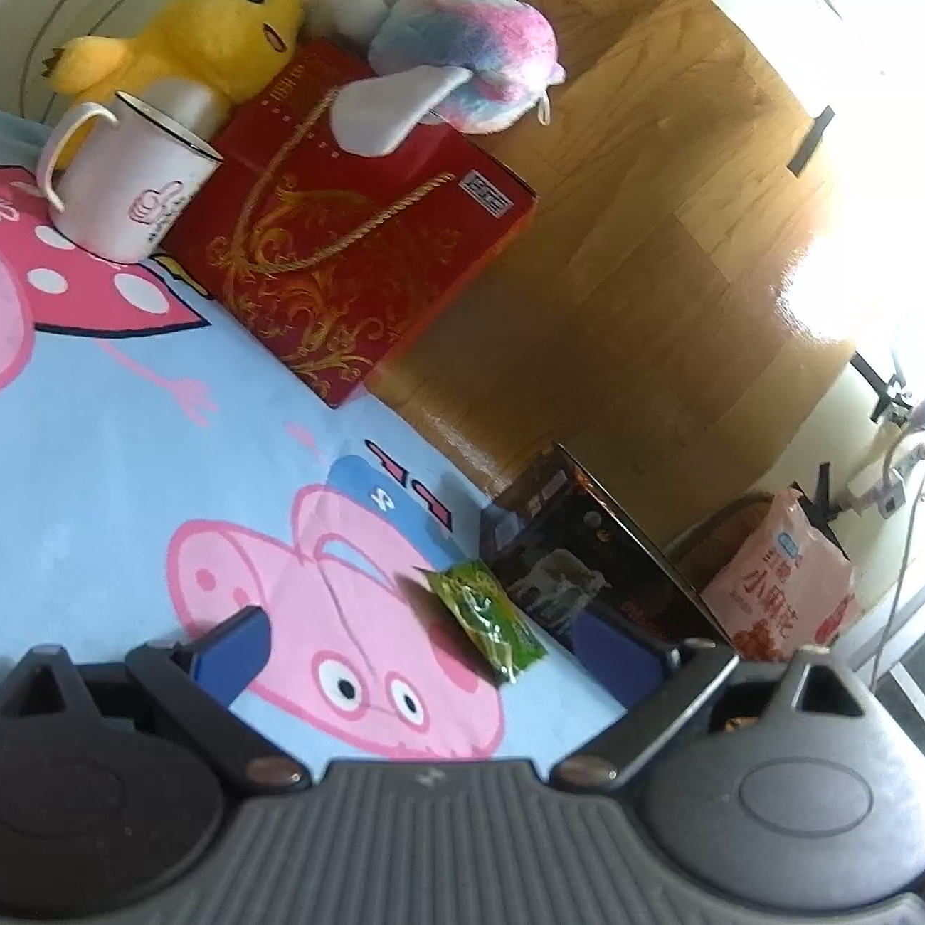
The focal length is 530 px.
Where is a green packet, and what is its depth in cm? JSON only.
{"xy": [484, 619], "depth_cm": 24.6}
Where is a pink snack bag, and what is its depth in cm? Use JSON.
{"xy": [780, 577], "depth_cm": 46.4}
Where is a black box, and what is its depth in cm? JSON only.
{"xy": [588, 561], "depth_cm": 30.9}
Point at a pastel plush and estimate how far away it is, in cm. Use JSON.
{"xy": [459, 56], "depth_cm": 24.1}
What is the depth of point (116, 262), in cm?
24.5
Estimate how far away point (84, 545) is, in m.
0.123
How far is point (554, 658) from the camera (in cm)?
30.0
